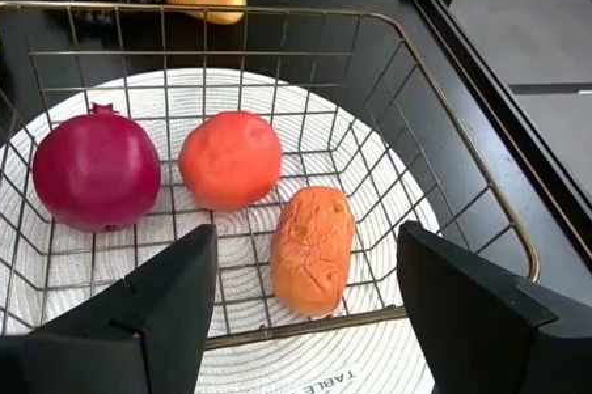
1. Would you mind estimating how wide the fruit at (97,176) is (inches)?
3.0
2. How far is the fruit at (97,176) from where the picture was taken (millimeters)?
262
